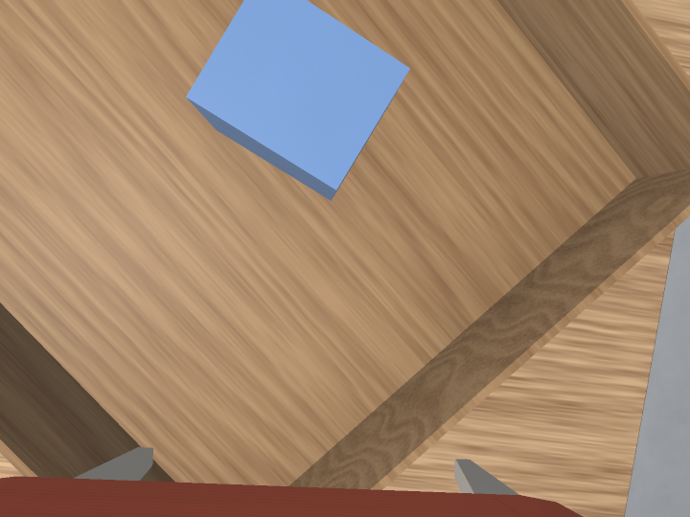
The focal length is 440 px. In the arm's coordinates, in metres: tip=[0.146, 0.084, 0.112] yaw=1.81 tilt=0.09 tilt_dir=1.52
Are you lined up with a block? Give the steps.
Block: at (297, 89)
Where the gripper would land: (306, 392)
Gap right in the picture ≈ -0.005 m
Gap up in the picture ≈ 0.099 m
Picture right, in the arm's axes = (cos(yaw), sin(yaw)) = (cos(1.81), sin(1.81)) = (-0.237, 0.972)
Picture up, in the arm's axes = (-sin(yaw), cos(yaw)) = (-0.972, -0.237)
Move = gap right × picture right + gap up × picture up = -0.005 × (-0.237, 0.972) + 0.099 × (-0.972, -0.237) = (-0.095, -0.028) m
Target = tip + move = (0.146, 0.084) + (-0.095, -0.028) = (0.051, 0.056) m
Distance to move = √((-0.095)² + (-0.028)²) = 0.099 m
Lined up (within 0.02 m)? 0.099 ≥ 0.02, so no
